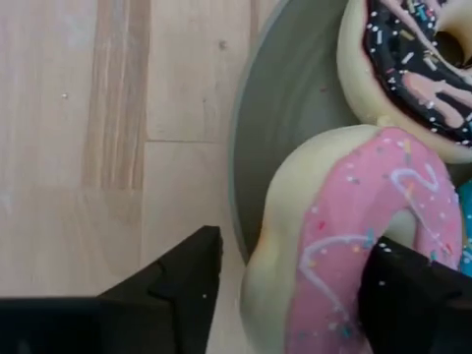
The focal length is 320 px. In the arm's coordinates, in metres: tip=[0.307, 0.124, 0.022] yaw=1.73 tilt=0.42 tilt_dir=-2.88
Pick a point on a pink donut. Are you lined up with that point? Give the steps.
Pink donut: pixel (358, 245)
Where the gripper would land: (282, 232)
Gap right in the picture ≈ 0.015 m
Gap up in the picture ≈ 0.001 m
Picture right, in the arm's axes = (cos(yaw), sin(yaw)) = (cos(1.73), sin(1.73)) = (-0.159, 0.987)
Picture up, in the arm's axes = (-sin(yaw), cos(yaw)) = (-0.987, -0.159)
Move = gap right · picture right + gap up · picture up = 0.015 · (-0.159, 0.987) + 0.001 · (-0.987, -0.159) = (-0.003, 0.015) m
Target = tip + move = (0.307, 0.124) + (-0.003, 0.015) = (0.304, 0.139) m
Distance to move = √((-0.003)² + 0.015²) = 0.015 m
Lined up (within 0.02 m)? 0.015 < 0.02, so yes
